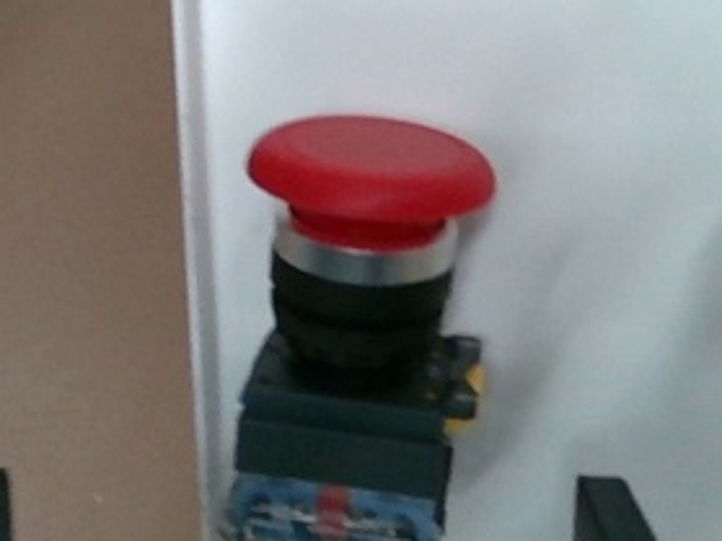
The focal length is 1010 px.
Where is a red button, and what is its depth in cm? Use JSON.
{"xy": [366, 182], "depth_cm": 20.4}
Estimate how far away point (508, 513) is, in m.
0.250
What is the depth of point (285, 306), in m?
0.217
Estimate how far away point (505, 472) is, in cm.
24.8
